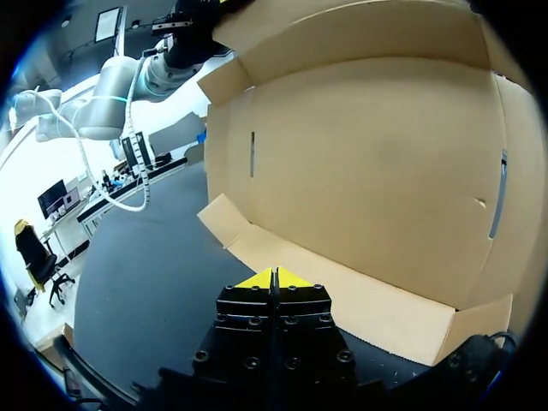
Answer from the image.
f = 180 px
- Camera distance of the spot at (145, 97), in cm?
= 25.6
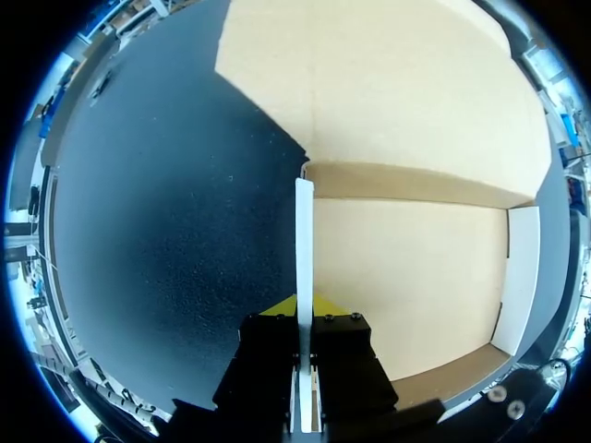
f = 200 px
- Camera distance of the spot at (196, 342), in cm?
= 11.3
